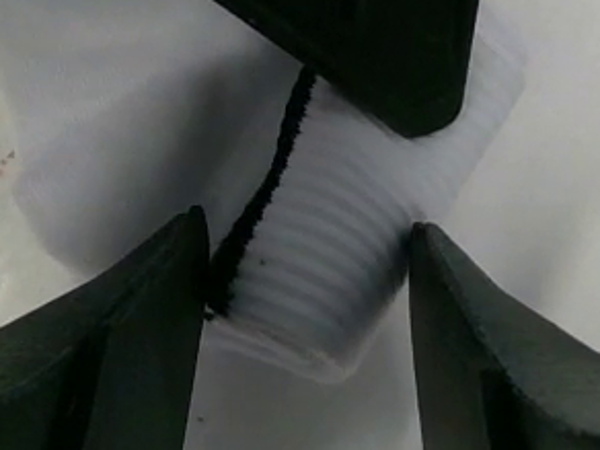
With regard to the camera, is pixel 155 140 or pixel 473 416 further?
pixel 155 140

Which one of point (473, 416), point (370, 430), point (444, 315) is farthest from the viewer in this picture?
point (370, 430)

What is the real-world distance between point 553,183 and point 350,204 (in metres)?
0.060

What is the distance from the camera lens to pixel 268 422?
172 mm

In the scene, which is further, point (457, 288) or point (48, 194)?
point (48, 194)

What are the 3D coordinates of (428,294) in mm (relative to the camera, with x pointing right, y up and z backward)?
(19, -10, -119)

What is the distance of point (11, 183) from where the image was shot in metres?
0.161

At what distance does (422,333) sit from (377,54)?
0.045 metres

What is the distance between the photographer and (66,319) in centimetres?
9.7

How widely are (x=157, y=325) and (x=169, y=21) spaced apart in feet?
0.264

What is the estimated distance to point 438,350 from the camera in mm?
105

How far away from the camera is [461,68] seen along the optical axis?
5.59 inches

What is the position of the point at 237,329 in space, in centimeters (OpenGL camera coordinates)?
(-1.1, -1.9, -15.2)

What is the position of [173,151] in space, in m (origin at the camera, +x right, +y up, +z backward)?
(-0.026, 0.015, -0.167)

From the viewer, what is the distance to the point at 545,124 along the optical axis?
0.185 m

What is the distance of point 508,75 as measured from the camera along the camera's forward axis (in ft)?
0.574

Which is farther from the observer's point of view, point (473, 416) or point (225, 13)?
point (225, 13)

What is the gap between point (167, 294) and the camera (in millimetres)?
114

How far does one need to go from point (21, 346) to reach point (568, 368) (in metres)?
0.058

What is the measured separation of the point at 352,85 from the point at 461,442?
0.219 feet

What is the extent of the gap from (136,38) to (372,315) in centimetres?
7.4

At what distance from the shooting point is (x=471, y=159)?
17.0 centimetres

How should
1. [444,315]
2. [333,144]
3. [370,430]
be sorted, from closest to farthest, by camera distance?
[444,315]
[333,144]
[370,430]
